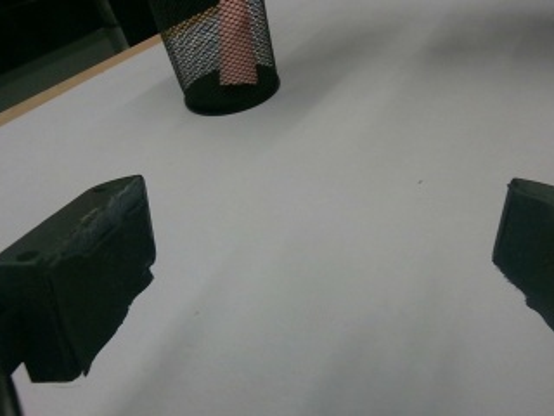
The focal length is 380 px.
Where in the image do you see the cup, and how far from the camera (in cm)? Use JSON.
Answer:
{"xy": [220, 52], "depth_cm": 27.9}

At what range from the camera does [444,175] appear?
20.5cm

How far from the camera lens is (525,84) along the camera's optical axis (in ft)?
0.853

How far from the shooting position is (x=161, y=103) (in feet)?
1.118

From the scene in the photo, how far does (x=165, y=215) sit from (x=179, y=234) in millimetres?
21

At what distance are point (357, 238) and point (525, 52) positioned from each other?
9.49 inches

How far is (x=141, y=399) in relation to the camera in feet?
0.476

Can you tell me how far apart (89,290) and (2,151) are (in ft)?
1.059

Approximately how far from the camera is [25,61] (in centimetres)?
157.5

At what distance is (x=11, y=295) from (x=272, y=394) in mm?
99

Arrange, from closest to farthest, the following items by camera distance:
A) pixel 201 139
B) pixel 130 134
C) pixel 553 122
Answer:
1. pixel 553 122
2. pixel 201 139
3. pixel 130 134

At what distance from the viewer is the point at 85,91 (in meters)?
0.394

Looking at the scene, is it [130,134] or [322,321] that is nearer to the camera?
[322,321]

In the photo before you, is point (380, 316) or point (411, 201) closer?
point (380, 316)

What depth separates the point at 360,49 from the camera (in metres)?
0.352

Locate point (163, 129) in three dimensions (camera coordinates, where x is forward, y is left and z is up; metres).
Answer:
(0.304, 0.090, 0.063)

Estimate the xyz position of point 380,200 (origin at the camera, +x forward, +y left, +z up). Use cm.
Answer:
(20.0, -5.6, 0.4)

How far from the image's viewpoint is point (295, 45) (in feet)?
1.274
